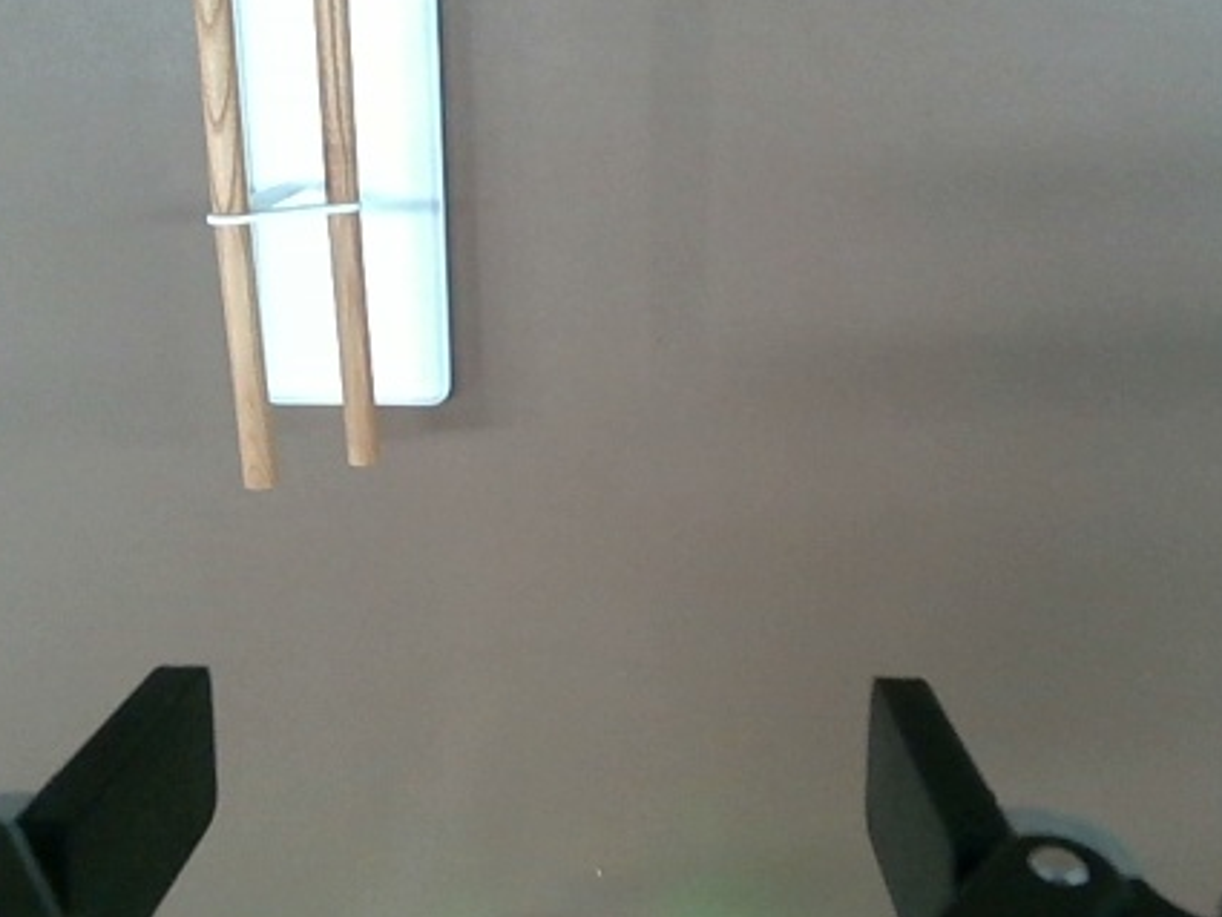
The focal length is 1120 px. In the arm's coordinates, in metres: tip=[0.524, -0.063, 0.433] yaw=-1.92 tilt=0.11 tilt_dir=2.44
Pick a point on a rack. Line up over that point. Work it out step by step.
Rack: at (332, 179)
Going straight down, the gripper lands at: (624, 277)
Offset right in the image ~ -0.123 m
Offset up in the image ~ 0.062 m
Image right, in the arm's axes = (cos(yaw), sin(yaw)) = (cos(-1.92), sin(-1.92)) = (-0.342, -0.940)
Image up, in the arm's axes = (-sin(yaw), cos(yaw)) = (0.940, -0.342)
Move = offset right * image right + offset up * image up = -0.123 * (-0.342, -0.940) + 0.062 * (0.940, -0.342) = (0.100, 0.094) m
Goal = tip + move = (0.524, -0.063) + (0.100, 0.094) = (0.624, 0.031) m
Length of the move = sqrt(0.100**2 + 0.094**2) = 0.137 m
Lined up to begin with (within 0.02 m)? 0.137 >= 0.02, so no
